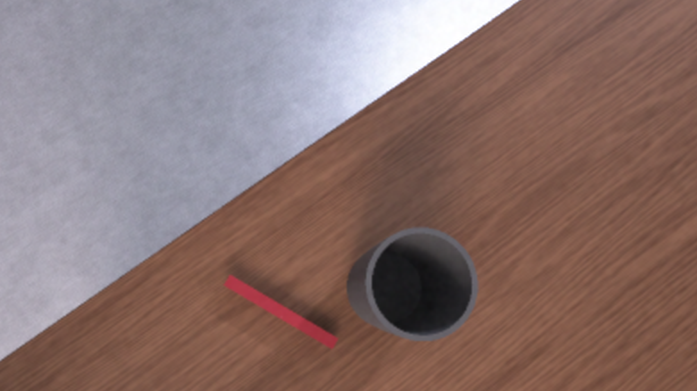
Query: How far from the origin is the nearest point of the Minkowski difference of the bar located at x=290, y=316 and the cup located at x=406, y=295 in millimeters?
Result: about 31 mm
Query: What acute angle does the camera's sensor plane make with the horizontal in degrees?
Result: about 14 deg
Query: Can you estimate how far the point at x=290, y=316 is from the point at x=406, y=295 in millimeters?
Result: about 126 mm
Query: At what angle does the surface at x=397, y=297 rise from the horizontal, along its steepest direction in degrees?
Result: about 0 deg
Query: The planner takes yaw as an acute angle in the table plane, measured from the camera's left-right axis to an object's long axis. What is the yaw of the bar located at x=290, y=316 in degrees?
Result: about 30 deg
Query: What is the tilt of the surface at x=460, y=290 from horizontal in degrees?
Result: about 89 deg
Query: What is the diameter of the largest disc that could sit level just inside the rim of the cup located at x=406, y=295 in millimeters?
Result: about 84 mm
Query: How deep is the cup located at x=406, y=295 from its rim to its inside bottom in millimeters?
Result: about 135 mm
